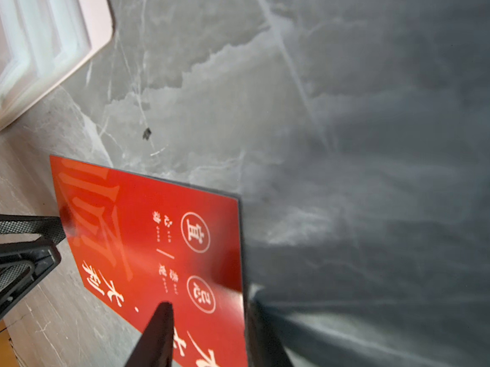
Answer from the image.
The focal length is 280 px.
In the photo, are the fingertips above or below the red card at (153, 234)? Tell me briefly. The fingertips appear below the red card at (153, 234) in the photo.
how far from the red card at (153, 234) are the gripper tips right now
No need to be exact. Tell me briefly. Measured at the fingertips, my distance to the red card at (153, 234) is 4 cm.
